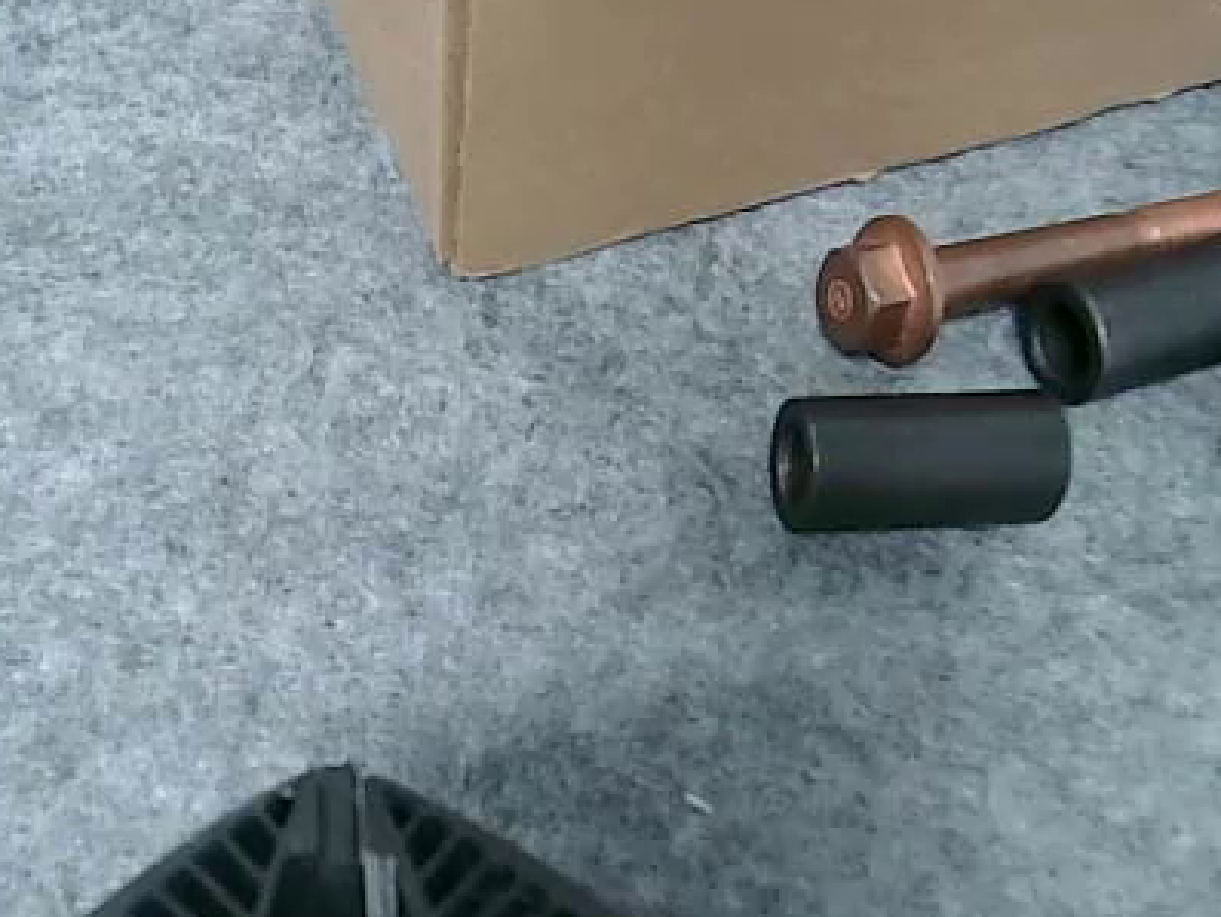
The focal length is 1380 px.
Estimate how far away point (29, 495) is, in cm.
18.7
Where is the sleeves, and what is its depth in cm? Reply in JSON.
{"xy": [928, 458], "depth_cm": 17.7}
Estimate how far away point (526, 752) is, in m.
0.18
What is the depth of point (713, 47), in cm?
17.4
